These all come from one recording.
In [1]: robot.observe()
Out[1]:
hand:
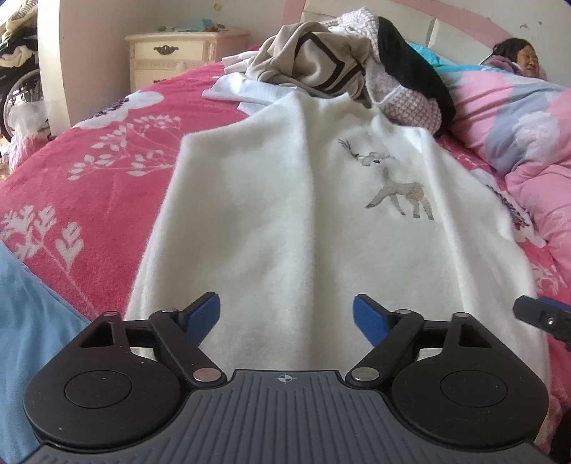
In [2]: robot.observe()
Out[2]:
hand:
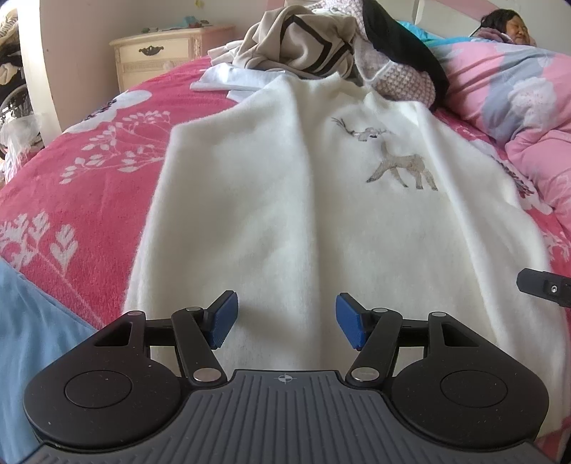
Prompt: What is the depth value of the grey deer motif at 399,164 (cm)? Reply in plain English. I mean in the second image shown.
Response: 30.1 cm from the camera.

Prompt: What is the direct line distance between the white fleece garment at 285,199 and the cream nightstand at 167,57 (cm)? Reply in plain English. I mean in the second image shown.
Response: Approximately 119.2 cm.

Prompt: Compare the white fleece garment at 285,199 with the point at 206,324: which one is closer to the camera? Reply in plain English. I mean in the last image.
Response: Should be the point at 206,324.

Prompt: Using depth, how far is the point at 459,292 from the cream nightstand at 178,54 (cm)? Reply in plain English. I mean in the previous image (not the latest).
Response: Somewhere around 133.7 cm.

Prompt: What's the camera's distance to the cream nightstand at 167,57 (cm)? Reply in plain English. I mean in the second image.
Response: The cream nightstand at 167,57 sits about 93.8 cm away.

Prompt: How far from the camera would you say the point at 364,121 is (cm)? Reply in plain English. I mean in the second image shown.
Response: The point at 364,121 sits about 38.5 cm away.

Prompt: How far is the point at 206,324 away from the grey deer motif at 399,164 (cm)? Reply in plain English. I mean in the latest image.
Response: Approximately 29.3 cm.

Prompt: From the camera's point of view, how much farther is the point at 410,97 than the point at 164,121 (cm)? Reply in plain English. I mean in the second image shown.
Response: Around 13.4 cm deeper.

